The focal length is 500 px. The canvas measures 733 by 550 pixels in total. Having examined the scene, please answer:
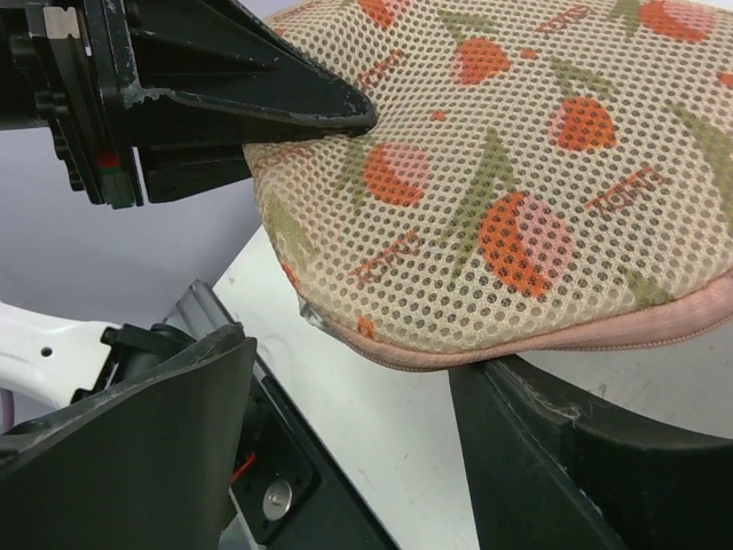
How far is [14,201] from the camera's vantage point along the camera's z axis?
533 mm

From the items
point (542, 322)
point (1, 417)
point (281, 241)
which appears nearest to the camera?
point (542, 322)

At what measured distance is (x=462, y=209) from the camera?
0.424ft

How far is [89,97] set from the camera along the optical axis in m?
0.130

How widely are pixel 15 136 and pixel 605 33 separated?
575 millimetres

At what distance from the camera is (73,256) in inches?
22.98

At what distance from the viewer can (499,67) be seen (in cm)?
15.7

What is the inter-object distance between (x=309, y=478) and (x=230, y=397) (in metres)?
0.272

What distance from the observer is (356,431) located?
0.376 meters

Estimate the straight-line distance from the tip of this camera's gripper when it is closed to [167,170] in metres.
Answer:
0.079

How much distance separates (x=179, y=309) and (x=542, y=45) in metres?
0.597

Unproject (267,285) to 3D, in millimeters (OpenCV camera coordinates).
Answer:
(-112, 13, 563)

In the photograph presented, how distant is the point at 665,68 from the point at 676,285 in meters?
0.072

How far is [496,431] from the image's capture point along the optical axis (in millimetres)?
102

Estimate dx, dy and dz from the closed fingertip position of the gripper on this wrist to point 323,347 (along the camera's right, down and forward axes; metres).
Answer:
(-0.033, 0.048, 0.299)

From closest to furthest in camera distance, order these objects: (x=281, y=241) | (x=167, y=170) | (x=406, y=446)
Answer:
(x=281, y=241), (x=167, y=170), (x=406, y=446)

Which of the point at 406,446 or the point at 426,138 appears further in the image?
the point at 406,446

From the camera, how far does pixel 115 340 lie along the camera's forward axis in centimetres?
34.6

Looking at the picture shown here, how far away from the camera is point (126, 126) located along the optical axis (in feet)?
0.443

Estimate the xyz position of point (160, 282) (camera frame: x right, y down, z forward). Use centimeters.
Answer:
(-27.2, 1.0, 65.2)

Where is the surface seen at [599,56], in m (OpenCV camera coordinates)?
(0.070, -0.066, 0.150)

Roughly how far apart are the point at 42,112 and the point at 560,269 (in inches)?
5.50

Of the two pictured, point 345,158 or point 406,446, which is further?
point 406,446

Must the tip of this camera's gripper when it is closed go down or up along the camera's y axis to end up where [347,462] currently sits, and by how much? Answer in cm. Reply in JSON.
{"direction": "down", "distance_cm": 12.0}

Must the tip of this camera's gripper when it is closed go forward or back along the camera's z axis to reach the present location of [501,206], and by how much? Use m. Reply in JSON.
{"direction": "back", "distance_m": 0.023}

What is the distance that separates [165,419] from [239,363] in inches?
2.12

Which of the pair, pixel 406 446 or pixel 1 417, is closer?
pixel 406 446
